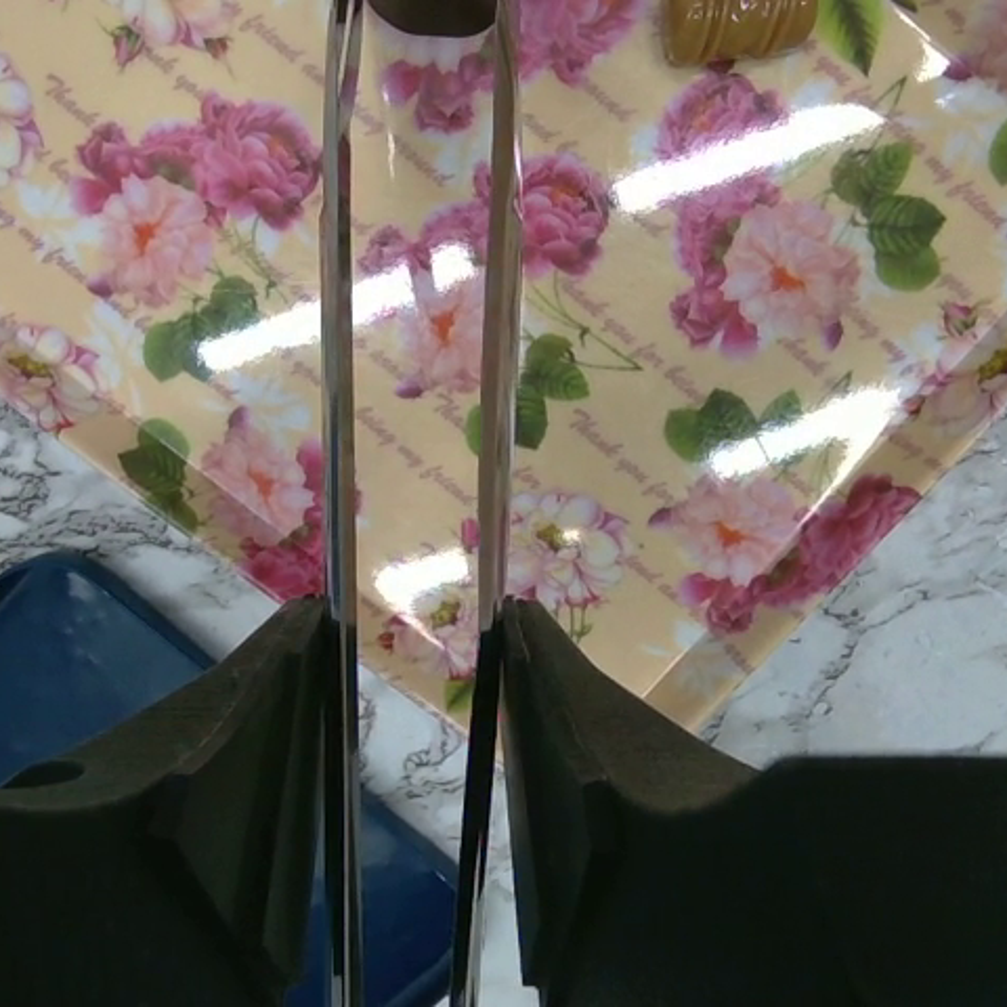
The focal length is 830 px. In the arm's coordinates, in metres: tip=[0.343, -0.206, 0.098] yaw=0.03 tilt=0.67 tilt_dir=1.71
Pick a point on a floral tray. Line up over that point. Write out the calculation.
Floral tray: at (783, 273)
Where the gripper would land: (452, 523)
Error right in the picture ~ 0.081 m
Error up in the picture ~ 0.065 m
Picture right, in the arm's axes = (cos(yaw), sin(yaw)) = (cos(0.03), sin(0.03)) = (1.000, 0.030)
Picture up, in the arm's axes = (-sin(yaw), cos(yaw)) = (-0.030, 1.000)
Move = error right * picture right + error up * picture up = 0.081 * (1.000, 0.030) + 0.065 * (-0.030, 1.000) = (0.079, 0.067) m
Goal = tip + move = (0.343, -0.206) + (0.079, 0.067) = (0.422, -0.139) m
Length of the move = sqrt(0.079**2 + 0.067**2) = 0.104 m
Lined up before moving (within 0.02 m)? 0.104 >= 0.02, so no
